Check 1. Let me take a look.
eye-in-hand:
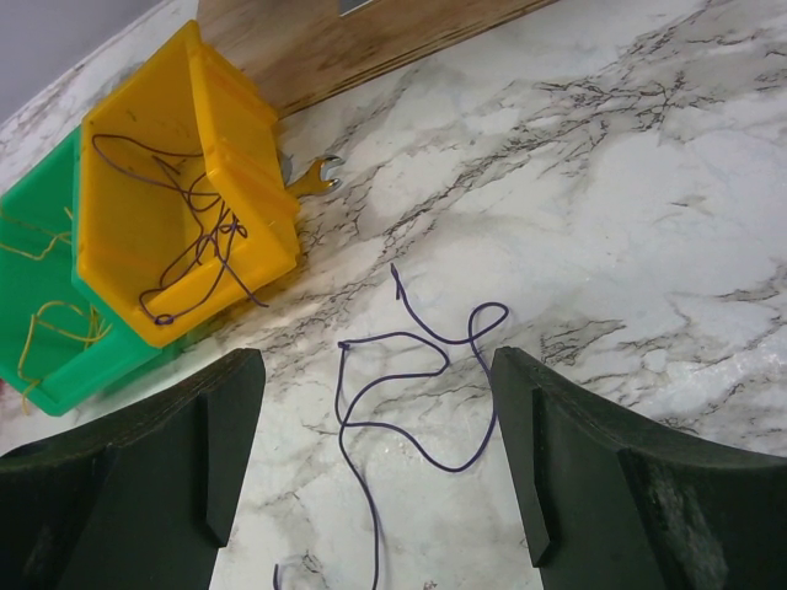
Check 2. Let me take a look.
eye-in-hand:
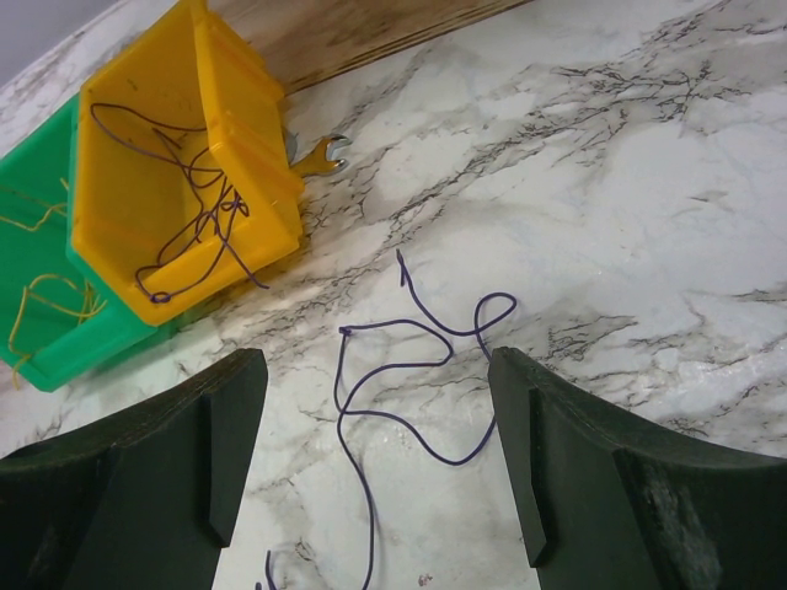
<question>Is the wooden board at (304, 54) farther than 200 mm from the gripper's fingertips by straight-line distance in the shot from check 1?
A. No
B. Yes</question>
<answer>B</answer>
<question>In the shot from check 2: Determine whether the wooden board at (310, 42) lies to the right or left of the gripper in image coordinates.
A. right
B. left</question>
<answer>B</answer>
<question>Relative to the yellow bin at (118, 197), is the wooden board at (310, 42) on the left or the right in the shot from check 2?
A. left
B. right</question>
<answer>B</answer>
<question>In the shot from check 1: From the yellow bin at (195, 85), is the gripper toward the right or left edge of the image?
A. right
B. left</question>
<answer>A</answer>
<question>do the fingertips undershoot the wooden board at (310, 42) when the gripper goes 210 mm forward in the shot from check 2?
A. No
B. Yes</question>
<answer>B</answer>
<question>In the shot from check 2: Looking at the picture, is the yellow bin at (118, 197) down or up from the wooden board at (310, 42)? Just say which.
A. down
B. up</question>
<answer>A</answer>
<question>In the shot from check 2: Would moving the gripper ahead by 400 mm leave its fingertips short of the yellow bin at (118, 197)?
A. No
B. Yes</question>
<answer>A</answer>
